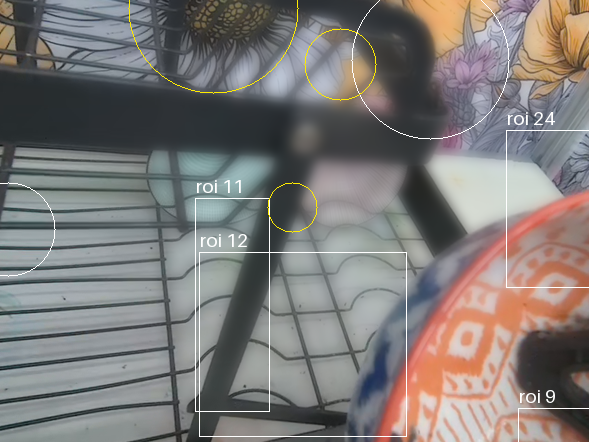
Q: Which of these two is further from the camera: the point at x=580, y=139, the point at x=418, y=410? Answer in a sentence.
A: The point at x=580, y=139 is deeper.
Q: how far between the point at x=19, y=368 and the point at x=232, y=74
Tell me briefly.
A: Around 0.340 m, point to point.
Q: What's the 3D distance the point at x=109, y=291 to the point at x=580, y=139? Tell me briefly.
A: Roughly 0.722 m in a straight line.
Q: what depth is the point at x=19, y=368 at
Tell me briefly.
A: Maybe 0.317 m.
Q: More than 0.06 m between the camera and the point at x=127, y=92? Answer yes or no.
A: Yes
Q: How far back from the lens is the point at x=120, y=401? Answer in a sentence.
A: It's roughly 0.316 m from the lens.
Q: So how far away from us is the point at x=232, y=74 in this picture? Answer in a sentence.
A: The camera is 0.542 m from the point at x=232, y=74.
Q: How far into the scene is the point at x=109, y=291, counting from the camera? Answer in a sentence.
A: That's 0.364 m.
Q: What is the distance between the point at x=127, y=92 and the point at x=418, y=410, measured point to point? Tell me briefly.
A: Just about 0.106 m.
